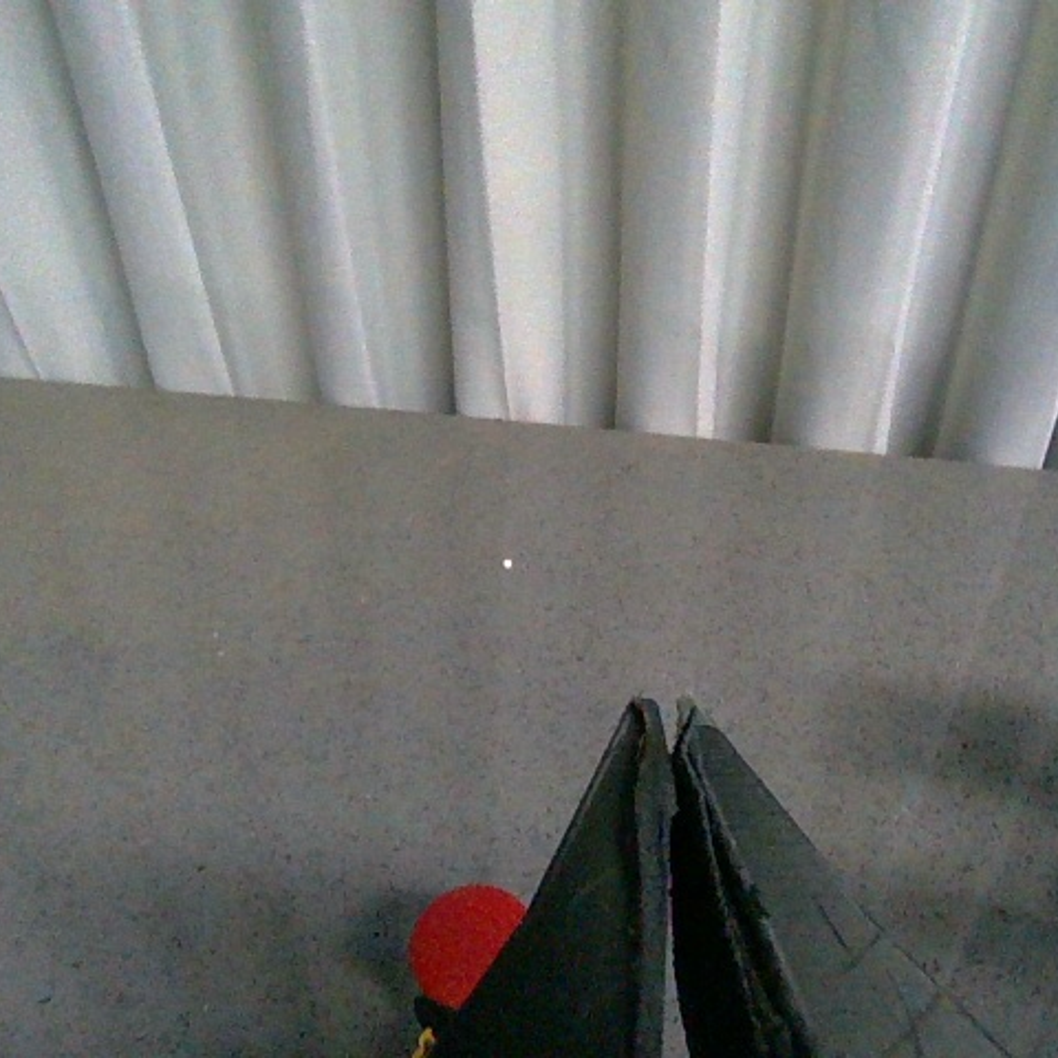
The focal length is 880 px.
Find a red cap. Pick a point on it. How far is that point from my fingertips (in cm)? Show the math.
Where the fingertips would meet: at (658, 727), depth ≈ 10.2 cm
Red cap: at (463, 944), depth ≈ 25.5 cm
Forward = object depth − fingertip depth = 25.5 − 10.2 = 15.3 cm
Right of the fingertips ≈ -4.3 cm
Down from the fingertips ≈ 9.6 cm
Distance = √(forward² + right² + down²) = √(15.3² + (-4.3)² + 9.6²) = 18.6 cm
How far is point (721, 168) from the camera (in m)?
0.602
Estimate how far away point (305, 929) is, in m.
0.338
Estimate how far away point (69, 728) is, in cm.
43.0
